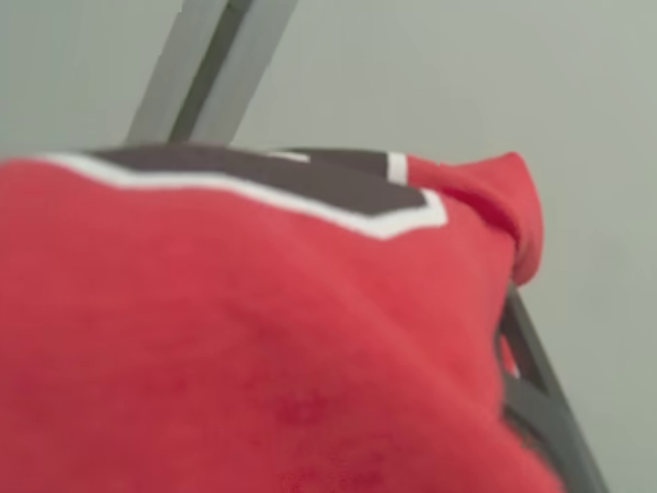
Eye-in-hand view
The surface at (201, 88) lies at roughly 659 mm from the camera.
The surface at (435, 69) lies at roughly 694 mm from the camera.
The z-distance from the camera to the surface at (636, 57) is 744 mm.
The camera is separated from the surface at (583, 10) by 702 mm.
